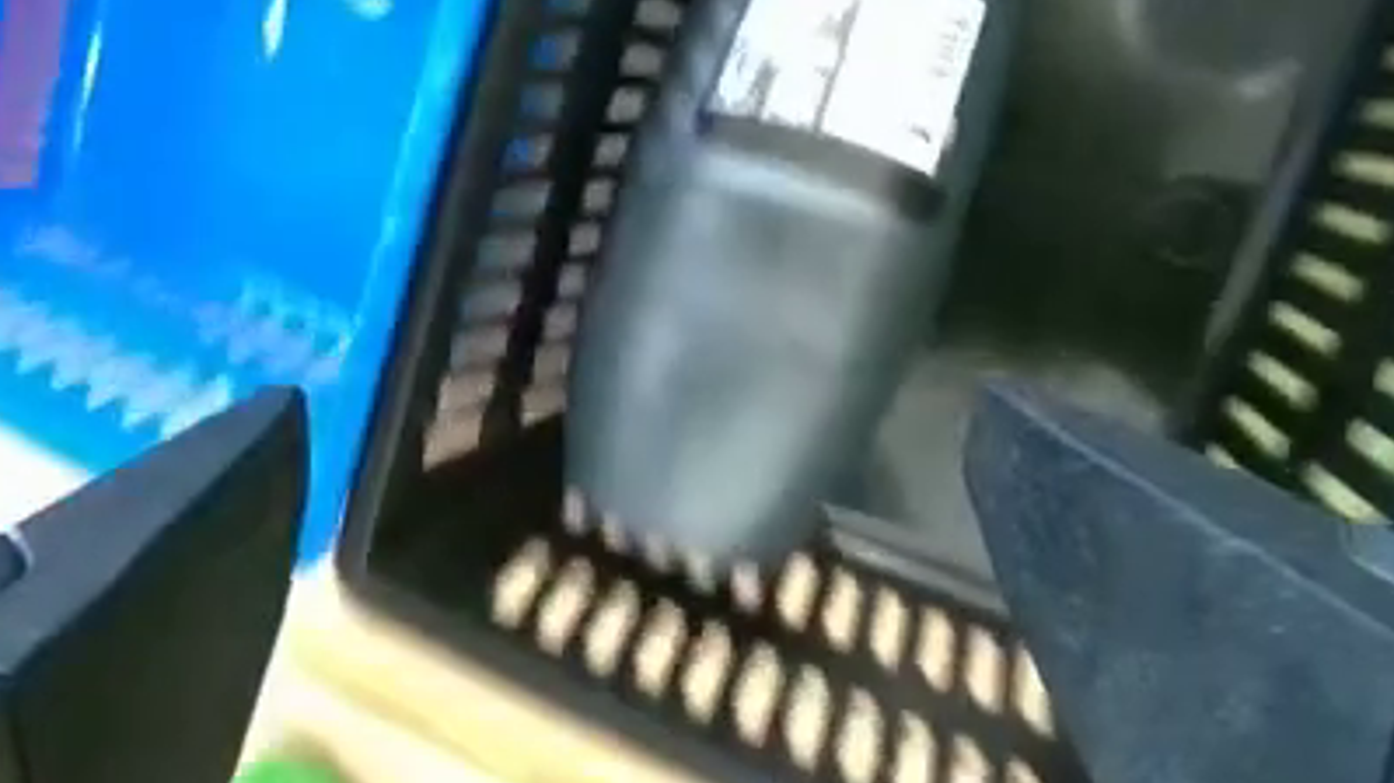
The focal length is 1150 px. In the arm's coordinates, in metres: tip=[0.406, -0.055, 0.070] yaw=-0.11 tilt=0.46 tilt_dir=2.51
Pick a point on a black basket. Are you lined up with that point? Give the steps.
Black basket: pixel (1336, 155)
Where the gripper would land: (753, 372)
Error right in the picture ≈ 0.066 m
Error up in the picture ≈ 0.026 m
Picture right, in the arm's axes = (cos(yaw), sin(yaw)) = (cos(-0.11), sin(-0.11)) = (0.994, -0.110)
Picture up, in the arm's axes = (-sin(yaw), cos(yaw)) = (0.110, 0.994)
Move = error right * picture right + error up * picture up = 0.066 * (0.994, -0.110) + 0.026 * (0.110, 0.994) = (0.068, 0.019) m
Target = tip + move = (0.406, -0.055) + (0.068, 0.019) = (0.474, -0.036) m
Distance to move = sqrt(0.068^2 + 0.019^2) = 0.071 m
Lined up (within 0.02 m)? 0.071 >= 0.02, so no
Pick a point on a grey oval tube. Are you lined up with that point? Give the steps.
Grey oval tube: pixel (847, 155)
Where the gripper would land: (753, 372)
Error right in the picture ≈ 0.009 m
Error up in the picture ≈ 0.027 m
Picture right, in the arm's axes = (cos(yaw), sin(yaw)) = (cos(-0.11), sin(-0.11)) = (0.994, -0.110)
Picture up, in the arm's axes = (-sin(yaw), cos(yaw)) = (0.110, 0.994)
Move = error right * picture right + error up * picture up = 0.009 * (0.994, -0.110) + 0.027 * (0.110, 0.994) = (0.012, 0.026) m
Target = tip + move = (0.406, -0.055) + (0.012, 0.026) = (0.418, -0.029) m
Distance to move = sqrt(0.012^2 + 0.026^2) = 0.029 m
Lined up (within 0.02 m)? 0.029 >= 0.02, so no
